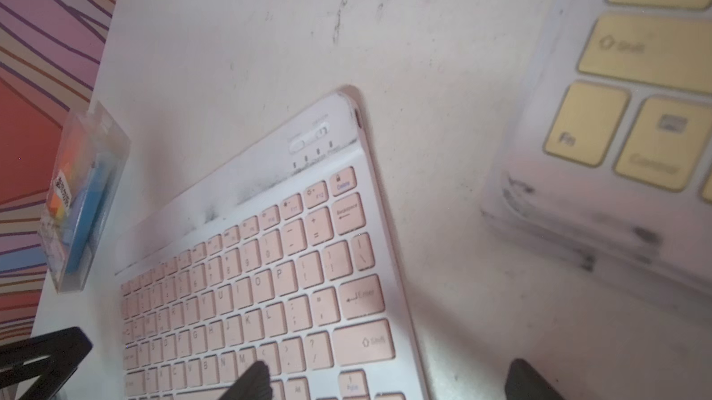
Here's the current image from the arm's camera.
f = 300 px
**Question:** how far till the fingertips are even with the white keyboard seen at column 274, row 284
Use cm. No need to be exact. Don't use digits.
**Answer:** six centimetres

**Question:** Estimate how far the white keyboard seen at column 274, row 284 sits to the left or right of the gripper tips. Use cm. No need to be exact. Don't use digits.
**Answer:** six centimetres left

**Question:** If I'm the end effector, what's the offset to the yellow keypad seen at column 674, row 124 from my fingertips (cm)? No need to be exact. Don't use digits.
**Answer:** seven centimetres right, seven centimetres up, one centimetre forward

